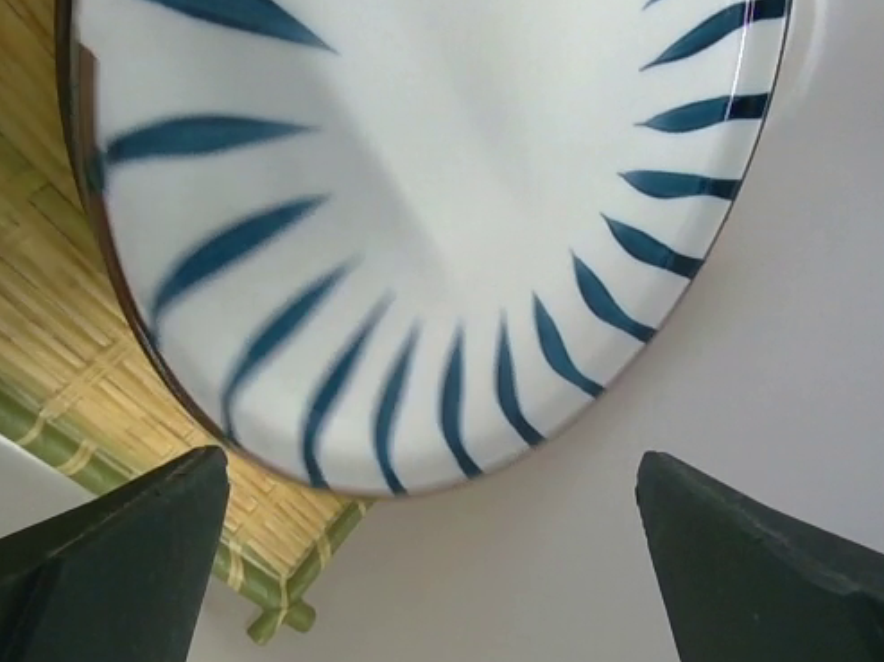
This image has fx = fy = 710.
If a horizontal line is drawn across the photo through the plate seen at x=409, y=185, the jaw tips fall below it.
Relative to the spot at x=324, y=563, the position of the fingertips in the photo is higher.
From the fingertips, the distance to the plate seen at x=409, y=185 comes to 77 millimeters.
